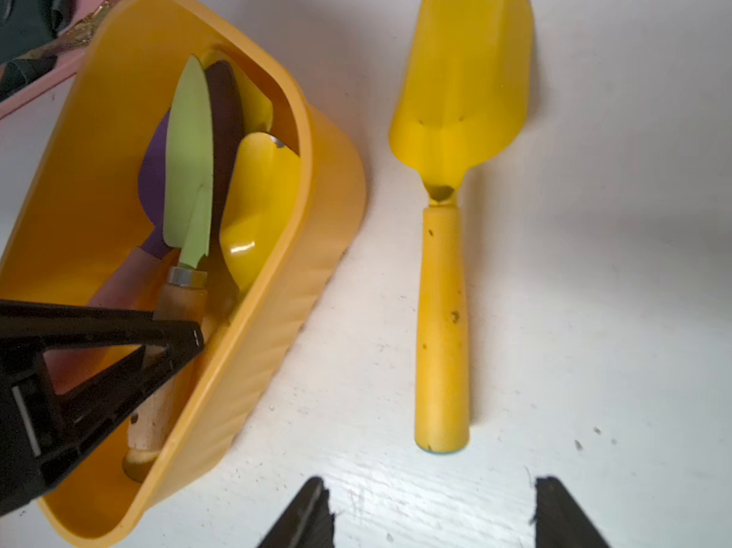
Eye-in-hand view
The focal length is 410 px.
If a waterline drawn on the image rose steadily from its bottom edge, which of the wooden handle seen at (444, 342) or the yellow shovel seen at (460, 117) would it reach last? the yellow shovel
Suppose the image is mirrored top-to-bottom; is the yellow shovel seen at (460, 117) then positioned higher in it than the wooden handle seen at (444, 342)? no
